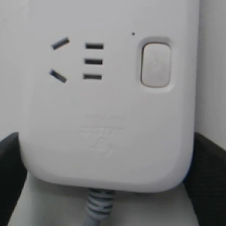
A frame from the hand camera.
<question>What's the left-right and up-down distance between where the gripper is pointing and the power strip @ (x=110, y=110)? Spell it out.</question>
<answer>one millimetre to the right; twenty-nine millimetres up</answer>
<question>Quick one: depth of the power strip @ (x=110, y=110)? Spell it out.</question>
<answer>one hundred two millimetres</answer>
